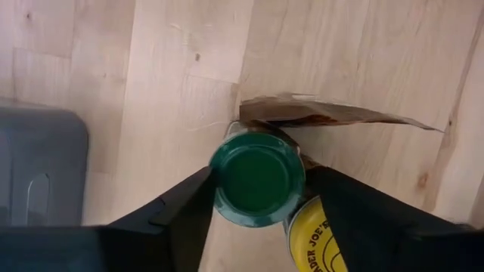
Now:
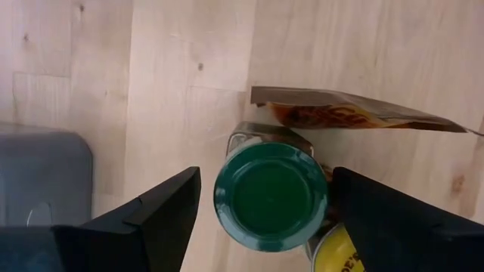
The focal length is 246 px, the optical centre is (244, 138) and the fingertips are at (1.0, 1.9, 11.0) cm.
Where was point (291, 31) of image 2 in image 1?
[284, 29]
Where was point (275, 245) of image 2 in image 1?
[258, 221]
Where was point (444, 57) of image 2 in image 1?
[419, 64]
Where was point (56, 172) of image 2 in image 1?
[55, 147]
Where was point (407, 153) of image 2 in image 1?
[381, 150]
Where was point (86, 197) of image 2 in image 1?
[80, 174]
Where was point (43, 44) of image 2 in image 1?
[46, 23]
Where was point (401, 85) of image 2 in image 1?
[380, 87]
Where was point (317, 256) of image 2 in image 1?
[293, 225]
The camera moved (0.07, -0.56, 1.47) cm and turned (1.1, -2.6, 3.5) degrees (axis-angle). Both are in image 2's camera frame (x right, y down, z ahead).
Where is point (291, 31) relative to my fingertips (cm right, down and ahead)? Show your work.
In image 1: (284, 29)
Lens distortion: small
Without the rotation = (284, 29) rotated by (-1.1, 2.6, -3.5) degrees = (289, 31)
Disparity in x = 289 - 291 = -2 px, too small to triangulate
Depth ≈ 18.6 cm
Right of the camera = (x - centre x) · depth / focal length = (291 - 244) · 18.6 / 246 = 3.6 cm
Down from the camera = (y - centre y) · depth / focal length = (31 - 138) · 18.6 / 246 = -8.1 cm
Offset = (right, down, depth) - fingertips = (3.6, -8.1, 18.6) - (1.0, 1.9, 11.0) = (2.6, -10.0, 7.6) cm
Would closing now pinch that exact spot? no
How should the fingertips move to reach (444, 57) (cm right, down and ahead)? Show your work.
In image 1: (419, 64)
Lens distortion: small
Without the rotation = (419, 64) rotated by (-1.1, 2.6, -3.5) degrees = (430, 56)
Disparity in x = 430 - 444 = -14 px
Pixels from centre = 430 - 244 = 186 px
Depth = (focal length · move right - pixels from centre · move ahead) / disparity = (246 · 0.07 - 186 · 1.47) / (-14) = (17.22 - 273.42) / (-14) = -256.2 / (-14) = 18.3 cm
Right of the camera ≈ 15.1 cm
Down from the camera ≈ -6.2 cm
Offset = (right, down, depth) - fingertips = (15.1, -6.2, 18.3) - (1.0, 1.9, 11.0) = (14.1, -8.1, 7.3) cm
Would closing now pinch that exact spot? no
